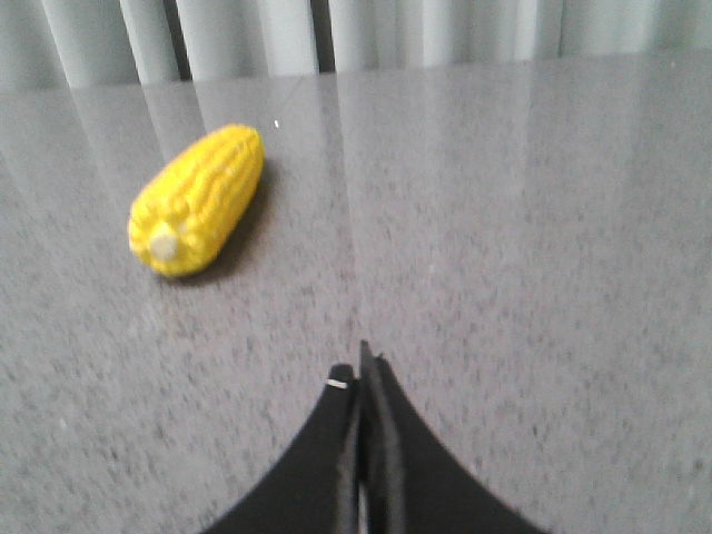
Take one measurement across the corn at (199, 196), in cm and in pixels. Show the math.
Physical size ≈ 4.8 cm
Edges: (161, 172), (237, 220)
Apparent size = sqrt((237 - 161)^2 + (220 - 172)^2) = 90 px
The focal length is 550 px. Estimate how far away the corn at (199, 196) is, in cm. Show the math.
Depth = focal length * physical size / apparent size = 550 * 4.8 / 90 = 29.3 cm
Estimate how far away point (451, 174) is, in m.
0.395
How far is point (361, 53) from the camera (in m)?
0.713
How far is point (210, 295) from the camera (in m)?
0.284
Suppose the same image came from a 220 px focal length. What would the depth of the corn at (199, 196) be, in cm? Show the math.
Depth = focal length * physical size / apparent size = 220 * 4.8 / 90 = 11.7 cm
